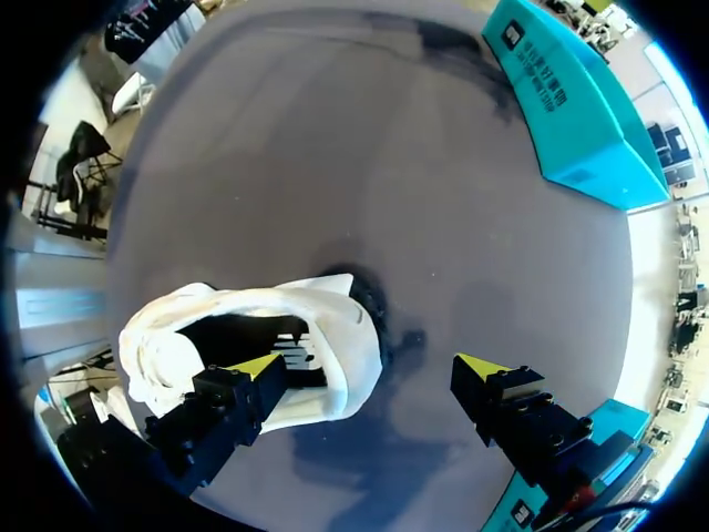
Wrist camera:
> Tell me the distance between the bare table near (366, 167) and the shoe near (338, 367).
About 18.4 cm.
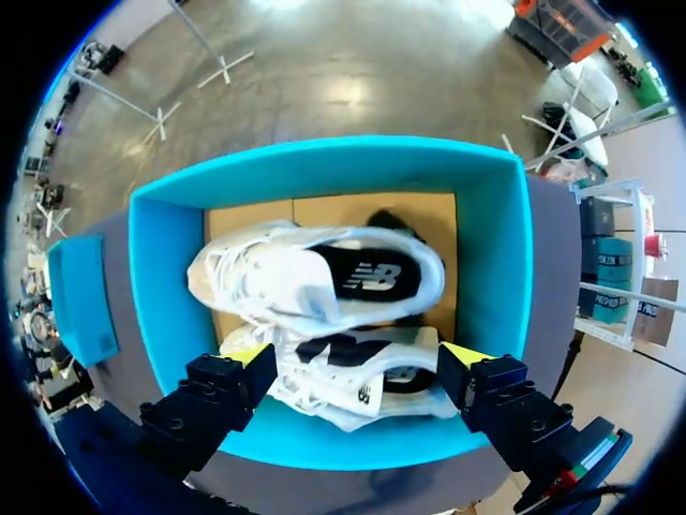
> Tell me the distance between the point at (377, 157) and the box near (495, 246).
About 13.9 cm.
